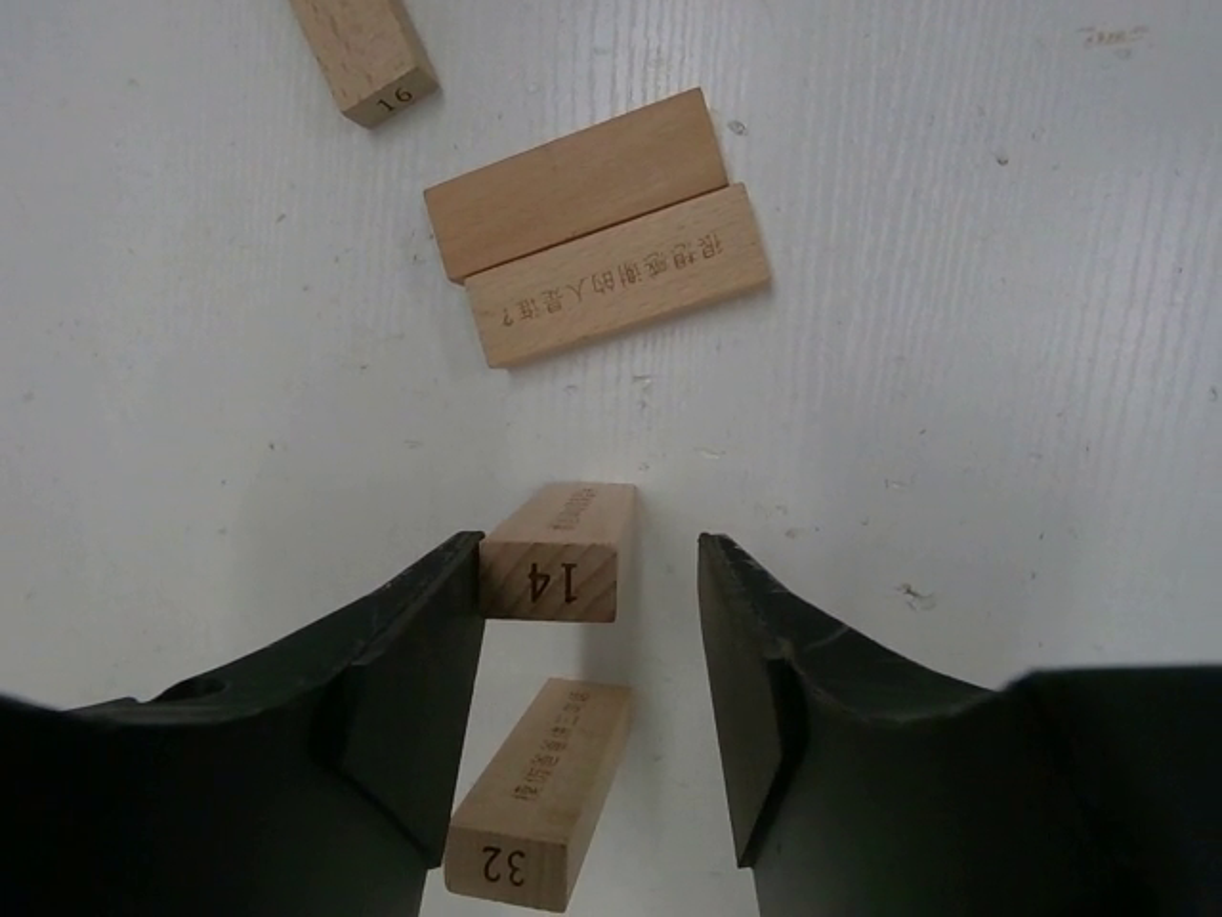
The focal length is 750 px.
Q1. Does the light tan wood block at (x=524, y=822) or the plank at (x=690, y=256) sit farther from the camera?
A1. The plank.

Q2. Exceeds 4 cm in width: the plank at (x=690, y=256)? Write 1 for yes and 0 for no.
A2. 0

Q3. How long is the plank at (x=690, y=256) in actual size (cm)?
A3. 7.3 cm.

